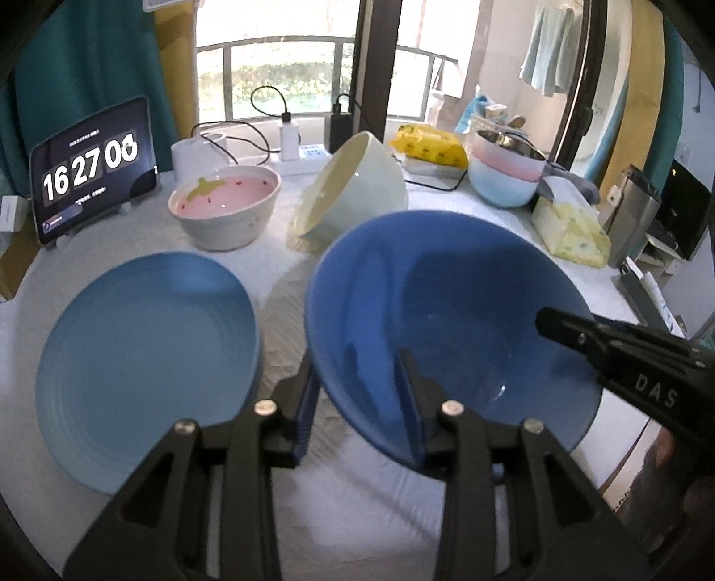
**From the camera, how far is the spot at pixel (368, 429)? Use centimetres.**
7.6 centimetres

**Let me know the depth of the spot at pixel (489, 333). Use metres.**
0.177 metres

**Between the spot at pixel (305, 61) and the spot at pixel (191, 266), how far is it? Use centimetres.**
193.4 centimetres

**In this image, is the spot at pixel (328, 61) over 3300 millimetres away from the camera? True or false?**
false

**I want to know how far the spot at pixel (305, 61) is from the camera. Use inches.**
53.8 inches

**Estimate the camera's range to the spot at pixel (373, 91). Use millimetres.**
466 millimetres

